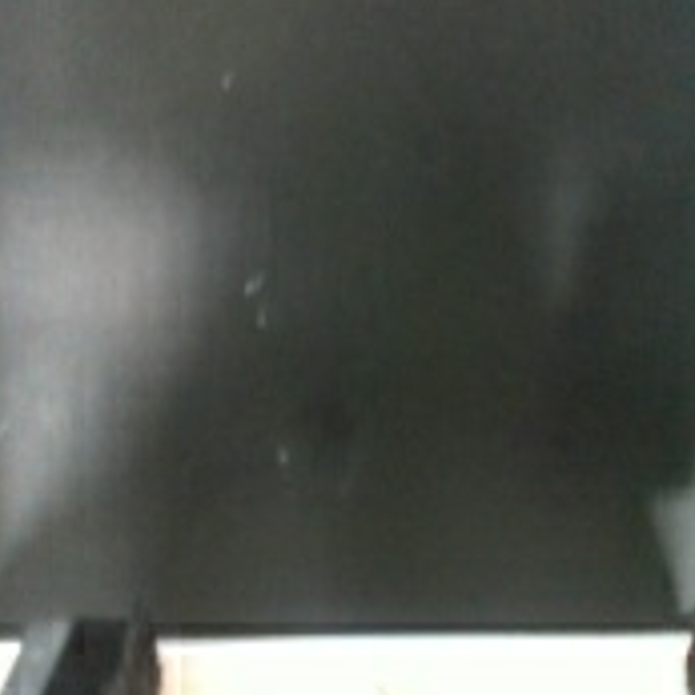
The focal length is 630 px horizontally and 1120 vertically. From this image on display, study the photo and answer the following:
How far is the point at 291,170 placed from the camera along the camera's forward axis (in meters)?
0.079

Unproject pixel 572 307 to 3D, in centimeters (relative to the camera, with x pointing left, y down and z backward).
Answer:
(-3.0, -0.3, -8.4)

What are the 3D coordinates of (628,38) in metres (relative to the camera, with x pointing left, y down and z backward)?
(-0.033, -0.021, -0.074)

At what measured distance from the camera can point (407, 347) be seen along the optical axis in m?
0.086

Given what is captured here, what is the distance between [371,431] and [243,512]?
20mm

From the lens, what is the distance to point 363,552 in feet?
0.314

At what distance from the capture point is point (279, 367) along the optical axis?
0.286 feet

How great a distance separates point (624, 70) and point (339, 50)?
3.4 cm

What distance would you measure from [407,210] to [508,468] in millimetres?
27

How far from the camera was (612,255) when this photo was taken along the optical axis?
0.082 meters

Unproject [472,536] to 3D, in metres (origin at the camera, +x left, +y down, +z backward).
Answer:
(-0.019, 0.016, -0.095)

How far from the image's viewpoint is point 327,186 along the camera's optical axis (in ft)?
0.262

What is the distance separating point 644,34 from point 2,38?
0.247 ft

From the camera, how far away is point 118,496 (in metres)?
0.094

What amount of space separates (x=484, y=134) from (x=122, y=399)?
0.053m

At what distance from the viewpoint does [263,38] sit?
0.075 meters

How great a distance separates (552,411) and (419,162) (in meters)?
0.029

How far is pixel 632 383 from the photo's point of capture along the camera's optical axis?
8.7cm
